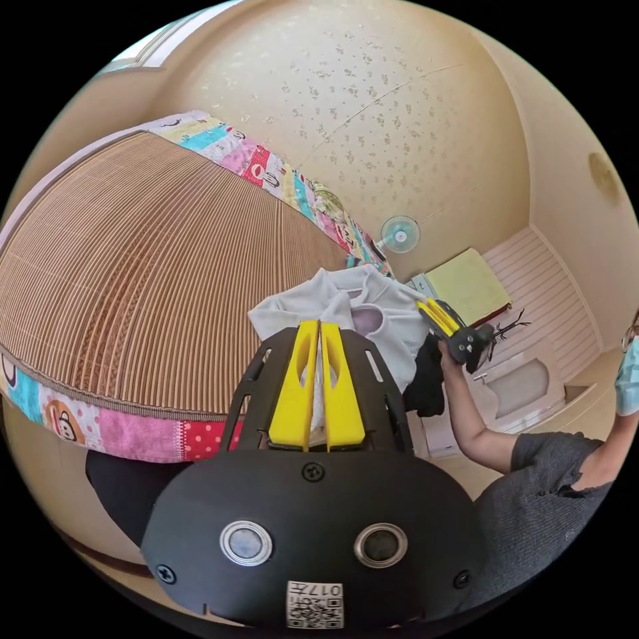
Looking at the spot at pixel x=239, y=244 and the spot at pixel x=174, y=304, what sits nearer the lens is the spot at pixel x=174, y=304.
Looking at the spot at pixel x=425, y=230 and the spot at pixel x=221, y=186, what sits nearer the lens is the spot at pixel x=221, y=186.
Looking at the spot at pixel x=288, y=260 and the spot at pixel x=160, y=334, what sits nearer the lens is the spot at pixel x=160, y=334.
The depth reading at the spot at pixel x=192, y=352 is 293 mm.
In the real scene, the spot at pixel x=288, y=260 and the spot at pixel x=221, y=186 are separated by 423 mm, point to point.
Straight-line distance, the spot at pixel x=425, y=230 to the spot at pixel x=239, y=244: 2405 mm.
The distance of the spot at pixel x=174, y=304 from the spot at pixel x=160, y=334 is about 70 mm.
